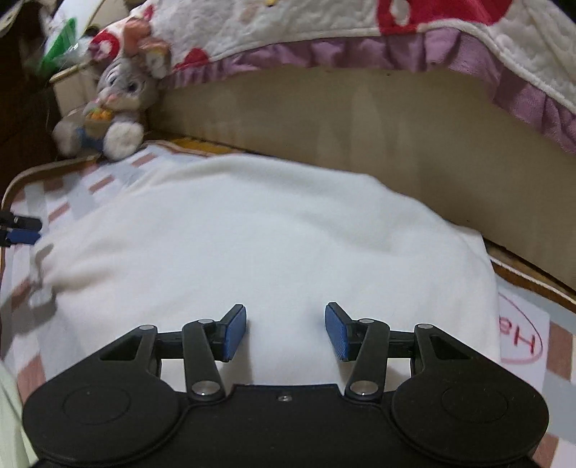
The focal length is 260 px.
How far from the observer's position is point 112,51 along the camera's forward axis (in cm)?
59.6

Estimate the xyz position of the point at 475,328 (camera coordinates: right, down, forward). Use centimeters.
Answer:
(11.8, 5.0, 13.0)

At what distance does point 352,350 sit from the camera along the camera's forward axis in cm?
9.9

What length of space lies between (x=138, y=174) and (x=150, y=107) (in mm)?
487

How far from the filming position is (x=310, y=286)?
0.540 ft

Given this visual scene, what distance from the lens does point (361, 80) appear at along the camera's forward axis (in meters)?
0.294

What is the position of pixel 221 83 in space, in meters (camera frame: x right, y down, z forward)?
(-0.136, -0.352, 0.485)

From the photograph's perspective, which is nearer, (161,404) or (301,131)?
(161,404)

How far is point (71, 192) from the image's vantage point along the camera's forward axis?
0.533 meters

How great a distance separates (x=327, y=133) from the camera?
386 millimetres

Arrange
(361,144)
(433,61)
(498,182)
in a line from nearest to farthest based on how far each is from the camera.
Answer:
(433,61) < (498,182) < (361,144)

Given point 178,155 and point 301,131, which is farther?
point 178,155

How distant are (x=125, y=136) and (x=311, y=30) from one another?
0.591 metres

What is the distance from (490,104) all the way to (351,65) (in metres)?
0.183

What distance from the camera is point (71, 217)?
42.1cm

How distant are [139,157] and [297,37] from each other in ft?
1.763

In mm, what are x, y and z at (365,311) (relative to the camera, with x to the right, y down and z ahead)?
(47, 37, 150)

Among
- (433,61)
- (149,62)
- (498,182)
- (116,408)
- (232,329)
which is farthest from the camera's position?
(149,62)

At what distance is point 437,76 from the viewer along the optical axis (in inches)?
8.68

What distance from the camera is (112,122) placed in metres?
0.593

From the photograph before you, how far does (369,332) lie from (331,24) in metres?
0.364

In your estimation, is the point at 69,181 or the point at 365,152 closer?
the point at 365,152

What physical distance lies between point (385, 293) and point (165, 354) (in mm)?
128
